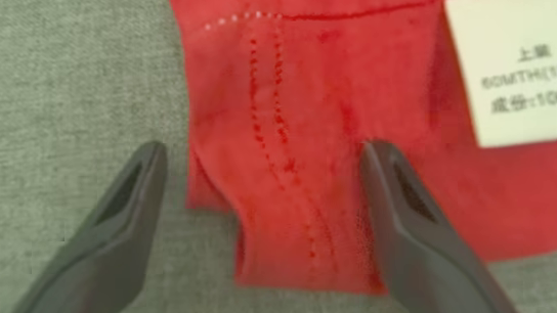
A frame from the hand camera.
The white label at pixel x=539, y=57 appears at a camera distance of 0.084 m.
Seen from the camera, the point at x=549, y=100 lies at a depth of 0.083 m.
Seen from the camera, the point at x=9, y=241 lies at a depth of 0.096 m.
